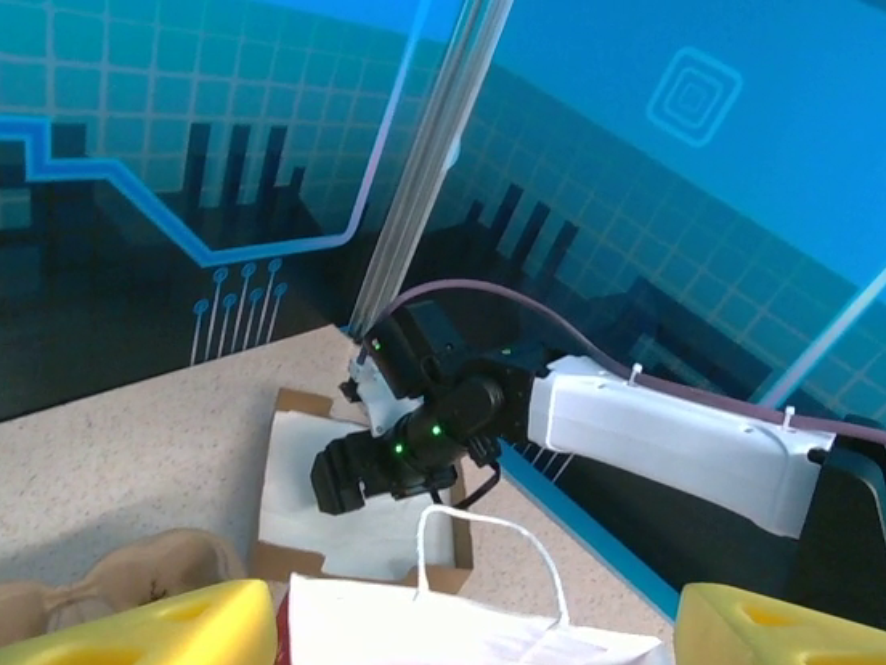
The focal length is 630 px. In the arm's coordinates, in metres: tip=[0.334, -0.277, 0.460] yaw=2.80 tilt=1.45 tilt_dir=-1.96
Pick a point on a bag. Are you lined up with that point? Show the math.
Bag: at (482, 643)
Spot straight below the gripper: below the picture
Gap right in the picture ~ 0.094 m
Gap up in the picture ~ 0.143 m
Picture right, in the arm's axes = (cos(yaw), sin(yaw)) = (cos(2.80), sin(2.80)) = (-0.942, 0.335)
Picture up, in the arm's axes = (-sin(yaw), cos(yaw)) = (-0.335, -0.942)
Move = gap right * picture right + gap up * picture up = 0.094 * (-0.942, 0.335) + 0.143 * (-0.335, -0.942) = (-0.136, -0.103) m
New position = tip + move = (0.334, -0.277) + (-0.136, -0.103) = (0.198, -0.380) m
Distance to move = sqrt((-0.136)**2 + (-0.103)**2) = 0.171 m
Lined up (within 0.02 m)? 0.171 >= 0.02, so no
